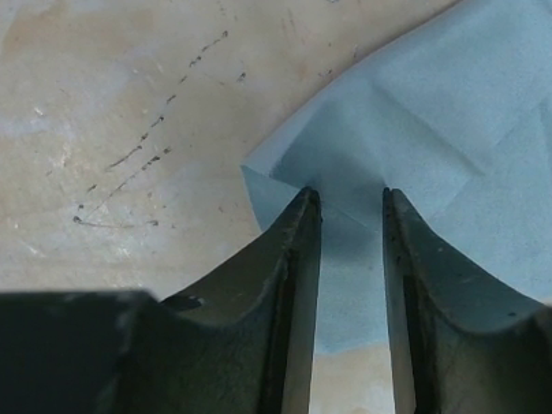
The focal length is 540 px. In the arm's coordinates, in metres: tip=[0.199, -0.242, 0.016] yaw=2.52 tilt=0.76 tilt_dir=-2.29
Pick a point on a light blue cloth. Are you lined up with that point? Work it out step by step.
Light blue cloth: pixel (537, 119)
Where the gripper would land, going straight down: (351, 201)
Error right in the picture ≈ 0.054 m
Error up in the picture ≈ 0.023 m
Picture right, in the arm's axes = (cos(yaw), sin(yaw)) = (cos(2.52), sin(2.52)) = (-0.813, 0.582)
Picture up, in the arm's axes = (-sin(yaw), cos(yaw)) = (-0.582, -0.813)
Move = error right × picture right + error up × picture up = 0.054 × (-0.813, 0.582) + 0.023 × (-0.582, -0.813) = (-0.057, 0.013) m
New position = tip + move = (0.199, -0.242) + (-0.057, 0.013) = (0.142, -0.229) m
Distance to move = √((-0.057)² + 0.013²) = 0.058 m
Lined up (within 0.02 m)? 0.058 ≥ 0.02, so no
